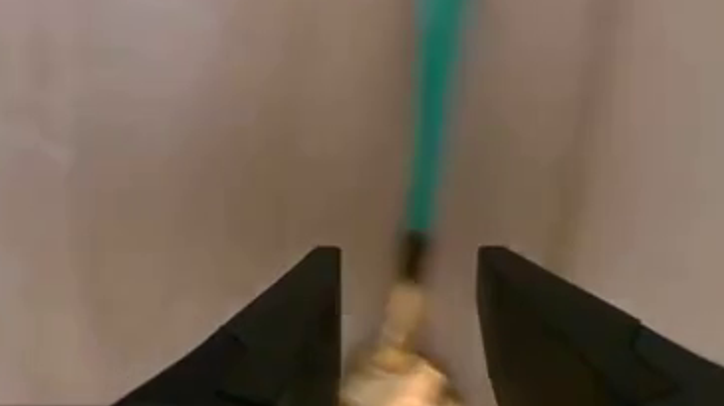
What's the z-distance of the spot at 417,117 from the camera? 11.6 cm
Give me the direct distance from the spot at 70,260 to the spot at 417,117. 6.8 cm
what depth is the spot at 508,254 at 10.4 cm
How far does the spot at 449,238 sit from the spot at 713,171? 5.4 cm
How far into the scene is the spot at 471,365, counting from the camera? 13.0 cm
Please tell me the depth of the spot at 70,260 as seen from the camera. 11.6 cm
